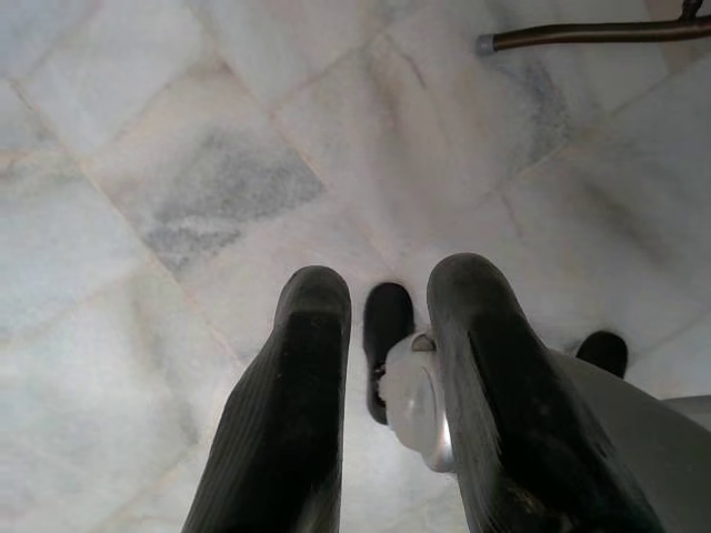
depth from camera for the spot at pixel (331, 233)
(Unit: meters) Number only.

0.643

What's the 3D distance the spot at pixel (331, 233) to the spot at pixel (647, 359)? (Unit: meters) Number only.

0.498

Need depth of the spot at pixel (647, 359) from the camera. (Unit: meters) Number only.

0.660

how far is it the spot at pixel (17, 144) to the spot at pixel (597, 314)
(Unit: meters) Number only.

0.869

Guess how far the spot at pixel (97, 91) is from the lens. (Unit: meters) Number only.

0.636

